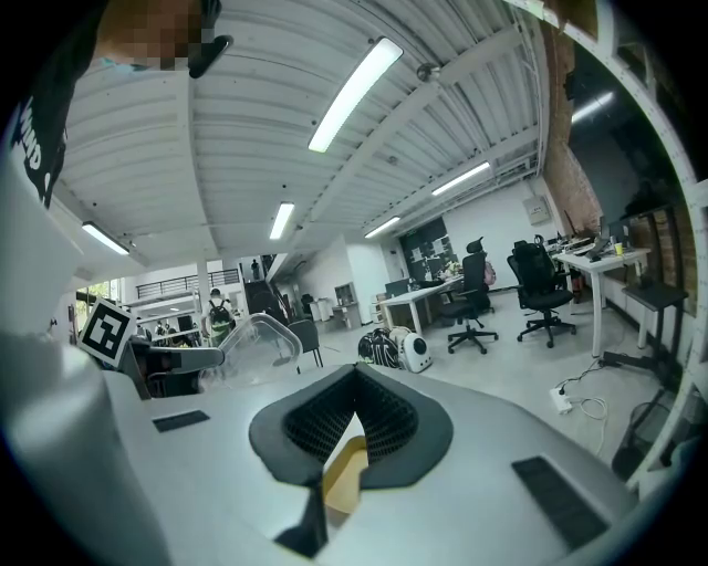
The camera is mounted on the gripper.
### Pixel x=511, y=274 is how far from the camera? Answer in a sentence.
Pixel x=511, y=274 has a depth from the camera of 3.30 m.

### Pixel x=366, y=314 is how far from the camera? Answer in a sentence.
Pixel x=366, y=314 has a depth from the camera of 4.51 m.

### Pixel x=355, y=208 is how far from the camera? Answer in a sentence.
Pixel x=355, y=208 has a depth from the camera of 3.67 m.

